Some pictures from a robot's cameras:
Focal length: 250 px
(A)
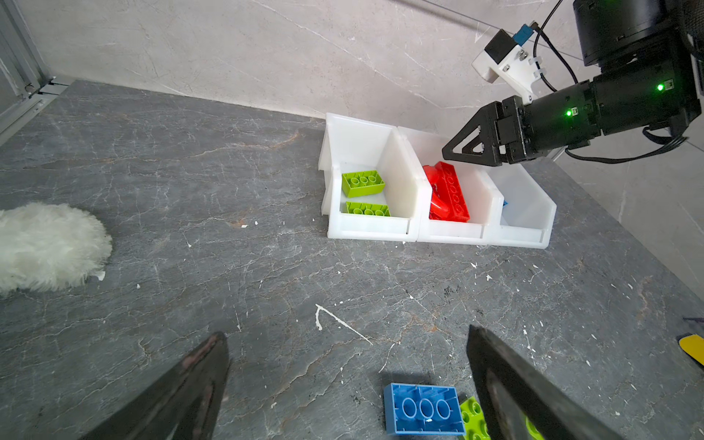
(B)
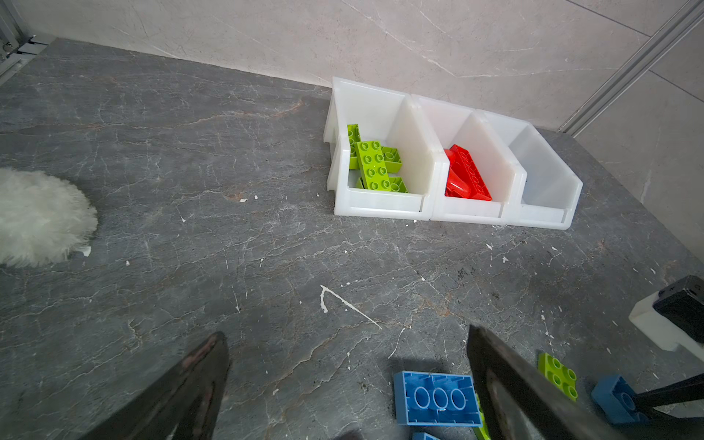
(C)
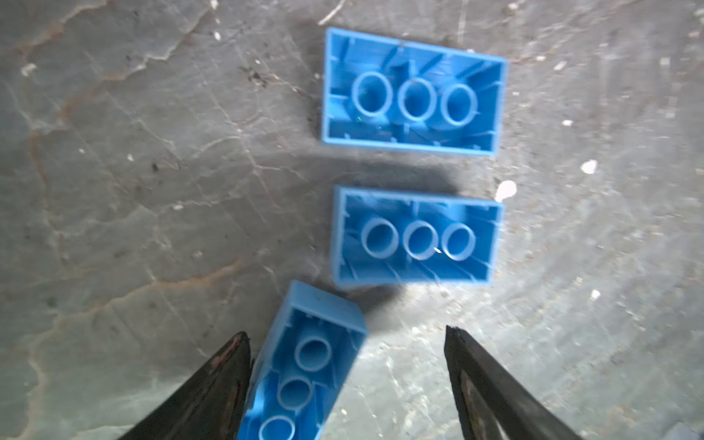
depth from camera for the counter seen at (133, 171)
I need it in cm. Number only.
9.0
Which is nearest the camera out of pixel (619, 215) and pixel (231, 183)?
pixel (231, 183)
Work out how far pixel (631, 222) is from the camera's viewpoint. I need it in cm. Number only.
14.3
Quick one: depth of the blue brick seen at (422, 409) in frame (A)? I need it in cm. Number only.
21.7
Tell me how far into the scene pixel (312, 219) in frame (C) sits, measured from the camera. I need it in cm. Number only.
10.5
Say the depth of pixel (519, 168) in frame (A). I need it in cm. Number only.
44.5
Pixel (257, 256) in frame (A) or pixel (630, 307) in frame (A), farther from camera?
pixel (630, 307) in frame (A)
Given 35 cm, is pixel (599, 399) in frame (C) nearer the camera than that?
Yes
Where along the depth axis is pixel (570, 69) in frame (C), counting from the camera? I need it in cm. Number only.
11.9
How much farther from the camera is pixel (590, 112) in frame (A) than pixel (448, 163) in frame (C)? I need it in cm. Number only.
12.5
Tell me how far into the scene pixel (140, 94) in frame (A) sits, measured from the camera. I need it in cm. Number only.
40.7
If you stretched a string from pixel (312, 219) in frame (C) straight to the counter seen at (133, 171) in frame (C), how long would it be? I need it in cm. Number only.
6.8
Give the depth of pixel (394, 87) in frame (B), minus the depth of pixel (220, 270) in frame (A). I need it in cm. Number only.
28.0
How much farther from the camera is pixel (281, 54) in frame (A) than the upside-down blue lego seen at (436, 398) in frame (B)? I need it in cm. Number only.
25.0
